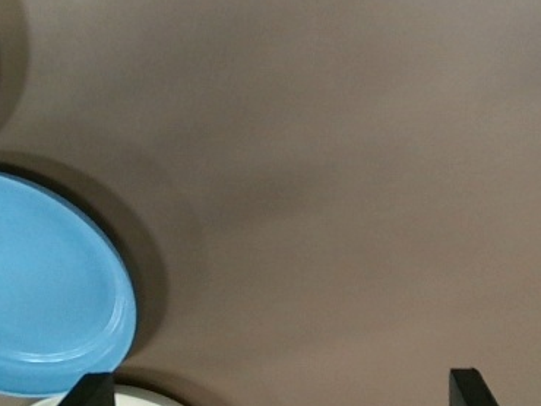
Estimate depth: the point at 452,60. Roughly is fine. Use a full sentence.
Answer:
In camera coordinates, the point at 452,60 has a depth of 32 cm.
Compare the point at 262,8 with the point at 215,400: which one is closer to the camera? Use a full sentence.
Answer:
Between the point at 262,8 and the point at 215,400, the one more in the foreground is the point at 262,8.
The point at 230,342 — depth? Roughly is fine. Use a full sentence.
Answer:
The point at 230,342 has a depth from the camera of 45 cm.
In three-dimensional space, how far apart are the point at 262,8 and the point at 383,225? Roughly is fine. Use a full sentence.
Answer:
The 3D distance between the point at 262,8 and the point at 383,225 comes to 16 cm.
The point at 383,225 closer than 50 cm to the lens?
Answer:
Yes
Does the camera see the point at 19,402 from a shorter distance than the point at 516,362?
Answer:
No
